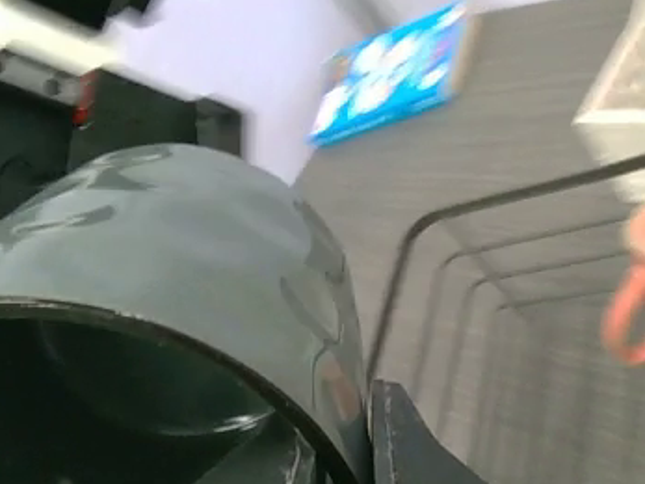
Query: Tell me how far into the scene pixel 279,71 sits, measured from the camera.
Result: 907 mm.
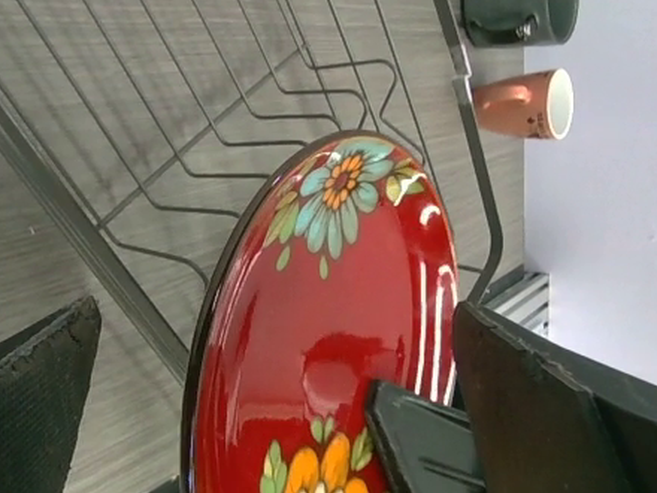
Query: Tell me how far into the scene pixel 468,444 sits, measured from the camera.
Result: 239 mm.
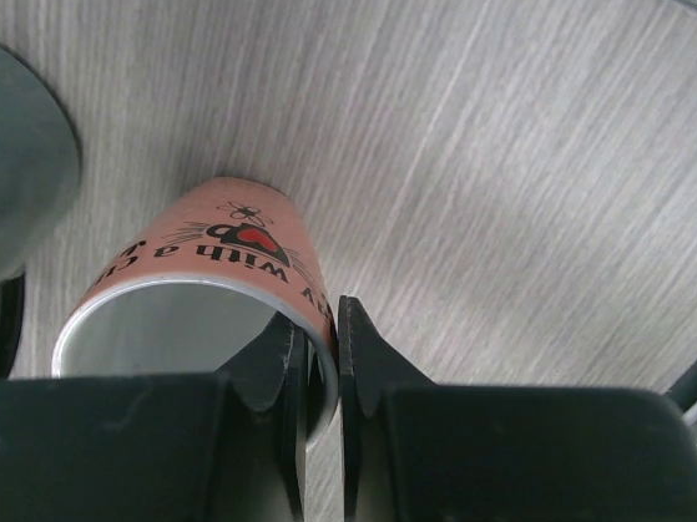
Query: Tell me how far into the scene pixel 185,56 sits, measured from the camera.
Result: 161 mm.
